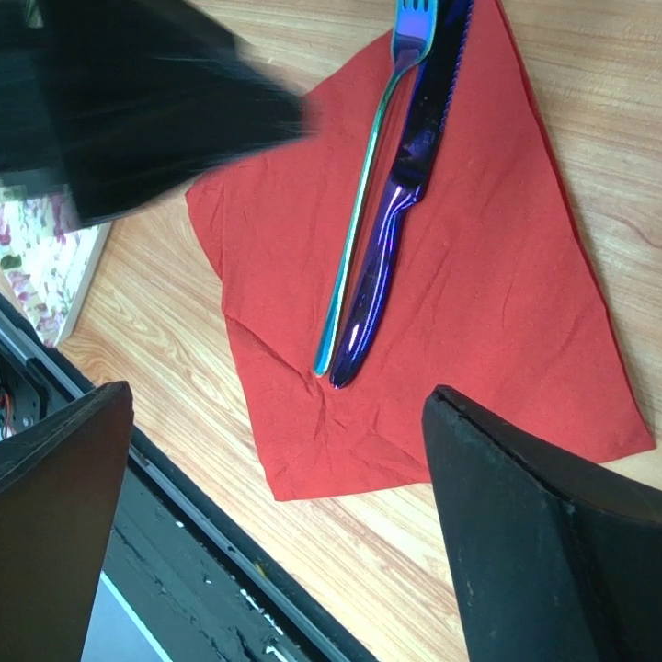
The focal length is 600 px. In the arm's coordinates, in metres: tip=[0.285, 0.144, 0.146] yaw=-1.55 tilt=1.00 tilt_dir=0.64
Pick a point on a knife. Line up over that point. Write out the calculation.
Knife: pixel (407, 177)
Going straight down, the gripper lands at: (494, 338)
Offset right in the picture ≈ -0.040 m
Offset up in the picture ≈ 0.069 m
Picture right, in the arm's axes = (cos(yaw), sin(yaw)) = (cos(-1.55), sin(-1.55)) = (0.021, -1.000)
Picture up, in the arm's axes = (-sin(yaw), cos(yaw)) = (1.000, 0.021)
Move = offset right × picture right + offset up × picture up = -0.040 × (0.021, -1.000) + 0.069 × (1.000, 0.021) = (0.068, 0.041) m
New position = tip + move = (0.285, 0.144) + (0.068, 0.041) = (0.353, 0.185) m
Distance to move = √(0.068² + 0.041²) = 0.079 m
Already lined up (within 0.02 m)? 0.079 ≥ 0.02, so no
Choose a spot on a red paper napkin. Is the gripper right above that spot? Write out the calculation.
Red paper napkin: pixel (493, 329)
Going straight down, the gripper lands at: (494, 338)
Offset right in the picture ≈ -0.001 m
Offset up in the picture ≈ 0.004 m
Picture right, in the arm's axes = (cos(yaw), sin(yaw)) = (cos(-1.55), sin(-1.55)) = (0.021, -1.000)
Picture up, in the arm's axes = (-sin(yaw), cos(yaw)) = (1.000, 0.021)
Move = offset right × picture right + offset up × picture up = -0.001 × (0.021, -1.000) + 0.004 × (1.000, 0.021) = (0.004, 0.001) m
New position = tip + move = (0.285, 0.144) + (0.004, 0.001) = (0.289, 0.145) m
Distance to move = √(0.004² + 0.001²) = 0.004 m
Lined up (within 0.02 m)? 0.004 < 0.02, so yes
